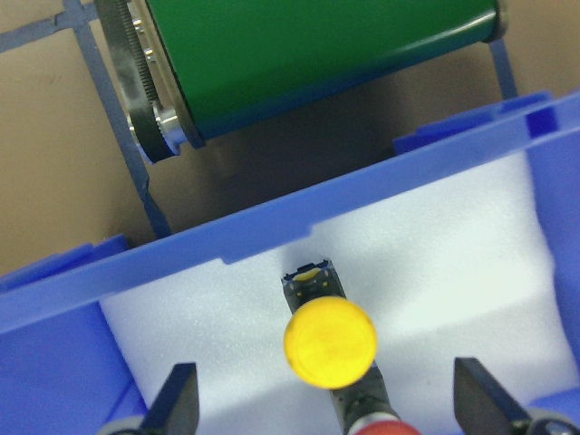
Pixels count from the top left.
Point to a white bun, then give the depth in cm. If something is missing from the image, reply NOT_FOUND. NOT_FOUND
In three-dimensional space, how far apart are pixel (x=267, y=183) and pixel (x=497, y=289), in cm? 16.2 centimeters
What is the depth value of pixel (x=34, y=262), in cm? 25.9 centimeters
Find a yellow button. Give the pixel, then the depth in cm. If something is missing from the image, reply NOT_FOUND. (x=330, y=339), 16.8 centimeters
